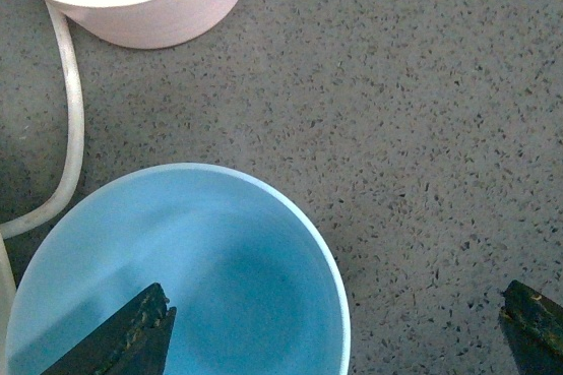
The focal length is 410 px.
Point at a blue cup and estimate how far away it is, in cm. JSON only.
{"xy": [256, 365], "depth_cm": 16.2}
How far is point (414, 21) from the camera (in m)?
0.201
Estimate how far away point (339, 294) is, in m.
0.093
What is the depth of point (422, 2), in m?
0.204
